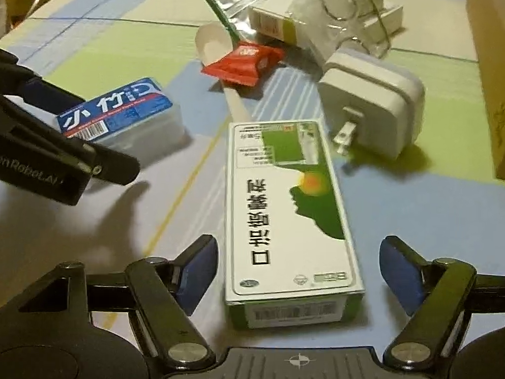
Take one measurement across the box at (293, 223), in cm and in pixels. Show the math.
Real size ≈ 5.4 cm
Edge pixels: (226, 227), (346, 220)
Apparent size = sqrt((346 - 226)^2 + (227 - 220)^2) = 120 px
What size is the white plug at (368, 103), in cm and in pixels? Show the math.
Real size ≈ 6.1 cm
Edge pixels: (321, 99), (423, 108)
Apparent size = sqrt((423 - 321)^2 + (108 - 99)^2) = 102 px
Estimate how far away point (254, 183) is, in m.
0.185
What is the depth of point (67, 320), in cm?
5.9
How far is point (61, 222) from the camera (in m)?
0.199
